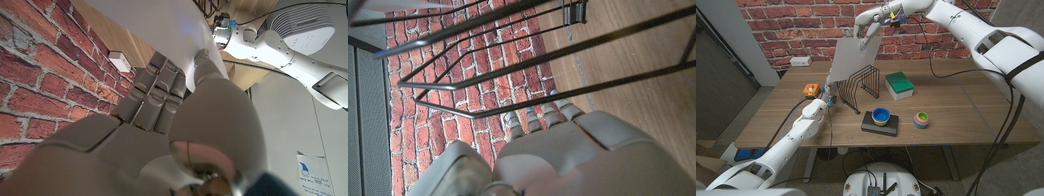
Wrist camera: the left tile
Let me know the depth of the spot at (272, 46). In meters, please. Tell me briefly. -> About 0.366 m from the camera.
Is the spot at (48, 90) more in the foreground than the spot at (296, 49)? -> Yes.
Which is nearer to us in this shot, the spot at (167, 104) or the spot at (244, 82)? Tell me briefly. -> I'd say the spot at (167, 104).
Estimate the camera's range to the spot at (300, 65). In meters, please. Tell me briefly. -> Maybe 0.386 m.
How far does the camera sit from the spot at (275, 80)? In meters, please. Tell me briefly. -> I'd estimate 1.497 m.
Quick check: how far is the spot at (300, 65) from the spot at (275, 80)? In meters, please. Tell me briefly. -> About 1.397 m, straight-line.
